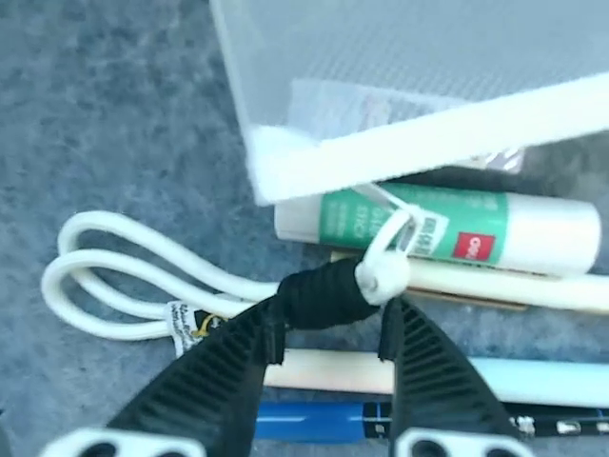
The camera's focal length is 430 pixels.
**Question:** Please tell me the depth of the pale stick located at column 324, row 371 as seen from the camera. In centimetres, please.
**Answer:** Estimated at 14.1 centimetres.

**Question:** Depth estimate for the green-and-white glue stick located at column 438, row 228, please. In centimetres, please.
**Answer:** 10.9 centimetres, roughly.

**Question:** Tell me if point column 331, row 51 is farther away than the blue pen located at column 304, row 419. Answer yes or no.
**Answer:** No

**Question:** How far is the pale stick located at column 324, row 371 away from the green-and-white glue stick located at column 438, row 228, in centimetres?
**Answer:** My estimate is 6.3 centimetres.

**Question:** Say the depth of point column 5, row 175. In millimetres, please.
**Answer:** Looks like 150 millimetres.

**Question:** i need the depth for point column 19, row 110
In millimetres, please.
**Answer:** Around 143 millimetres.

